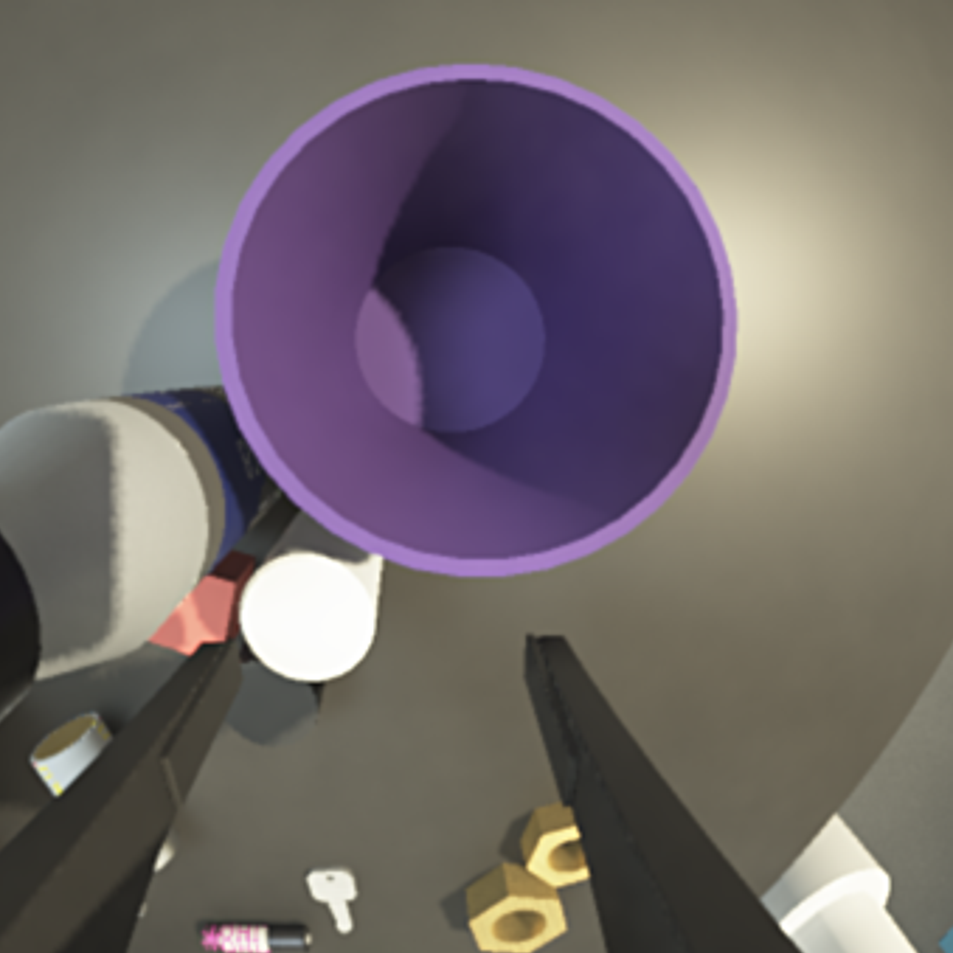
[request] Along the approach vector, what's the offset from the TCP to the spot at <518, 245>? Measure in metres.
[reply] 0.05 m
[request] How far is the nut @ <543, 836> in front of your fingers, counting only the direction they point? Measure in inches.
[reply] 2 in
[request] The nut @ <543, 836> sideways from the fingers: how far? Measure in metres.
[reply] 0.05 m right
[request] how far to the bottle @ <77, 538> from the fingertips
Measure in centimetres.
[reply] 7 cm
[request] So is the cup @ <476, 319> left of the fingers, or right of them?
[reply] right
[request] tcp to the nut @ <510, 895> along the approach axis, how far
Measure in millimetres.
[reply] 50 mm
